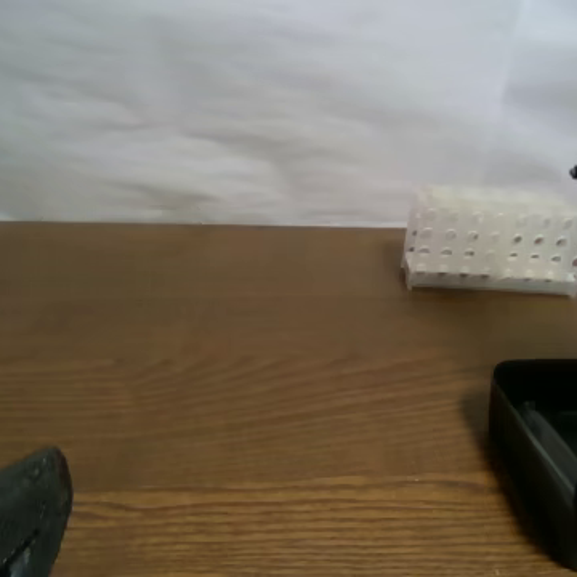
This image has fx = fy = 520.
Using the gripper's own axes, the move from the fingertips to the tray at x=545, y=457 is 4.8 inches to the right, 5.5 inches down and 6.0 inches forward.
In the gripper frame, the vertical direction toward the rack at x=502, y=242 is down.
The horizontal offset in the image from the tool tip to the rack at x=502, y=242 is 6.5 inches to the right.
